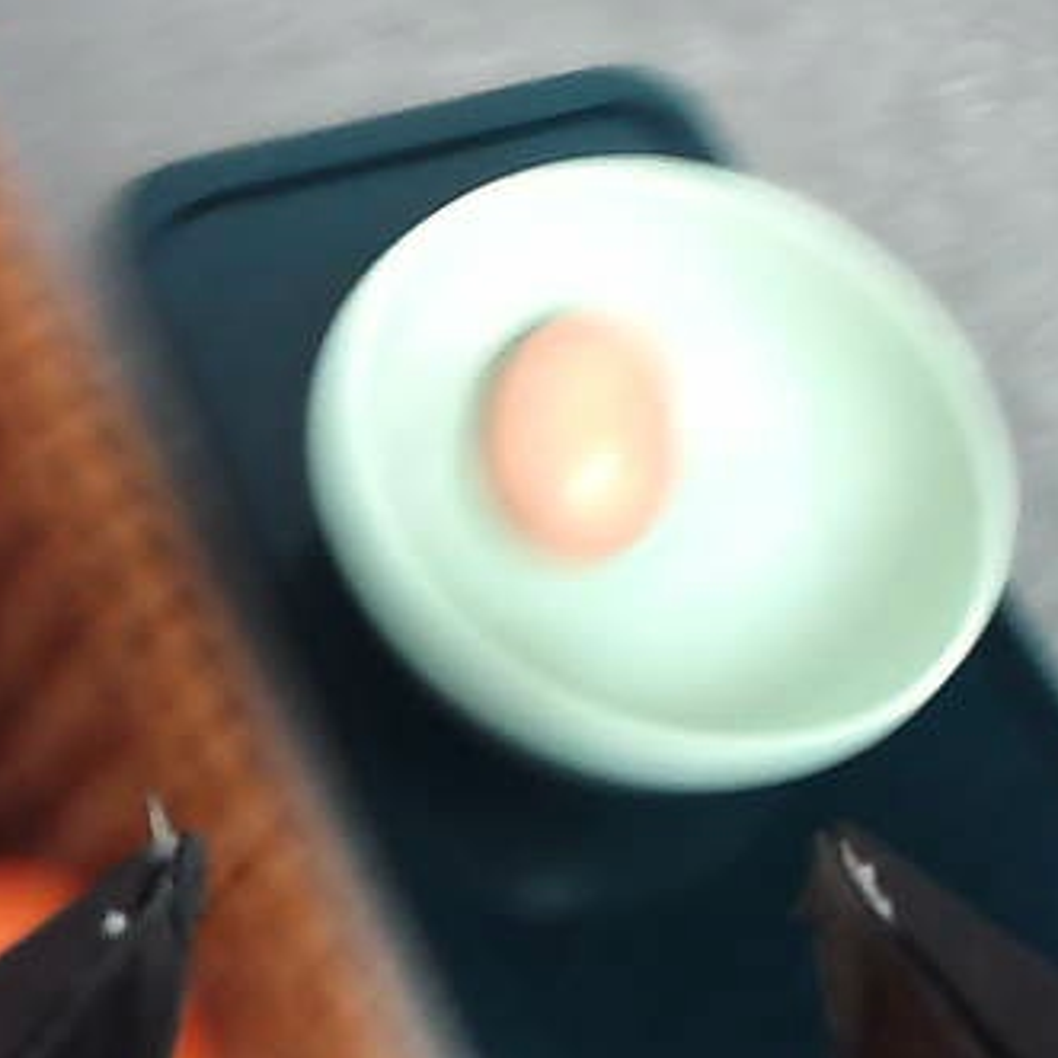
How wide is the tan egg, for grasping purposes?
about 45 mm
